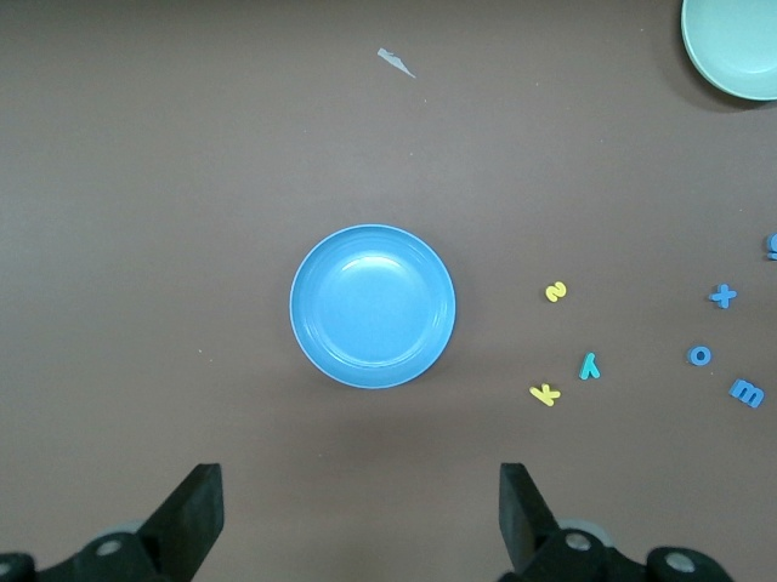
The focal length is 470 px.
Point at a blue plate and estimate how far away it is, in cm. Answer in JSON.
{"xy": [373, 300], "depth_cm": 57.9}
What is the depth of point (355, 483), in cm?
60.4
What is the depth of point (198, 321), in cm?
59.1
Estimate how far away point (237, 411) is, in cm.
59.9
